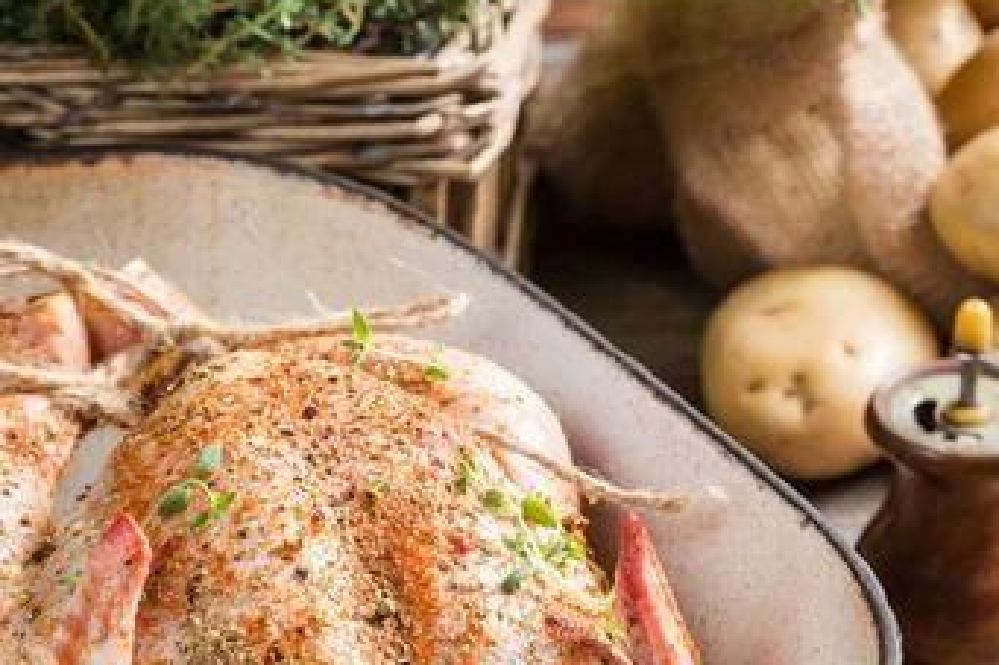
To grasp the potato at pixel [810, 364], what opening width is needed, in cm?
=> 7.3 cm
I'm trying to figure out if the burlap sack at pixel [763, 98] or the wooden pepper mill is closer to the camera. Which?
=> The wooden pepper mill, by the look of it.
